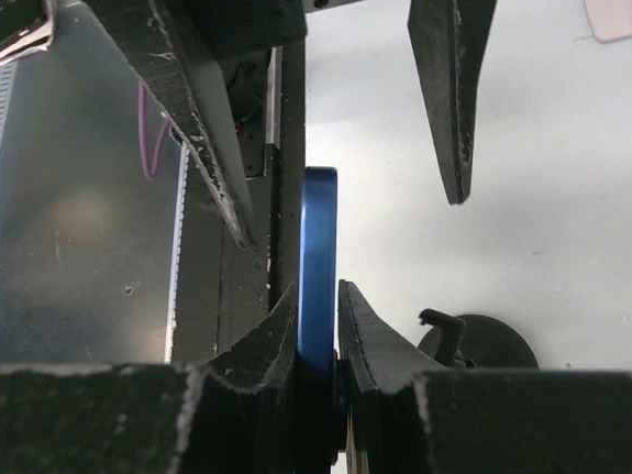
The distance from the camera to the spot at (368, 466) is 62 mm.
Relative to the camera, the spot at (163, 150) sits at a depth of 584 mm.
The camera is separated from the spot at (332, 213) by 106 mm.
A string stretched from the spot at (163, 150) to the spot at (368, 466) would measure 584 mm.
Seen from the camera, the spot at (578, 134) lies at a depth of 421 mm.
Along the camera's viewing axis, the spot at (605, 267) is 382 mm out.
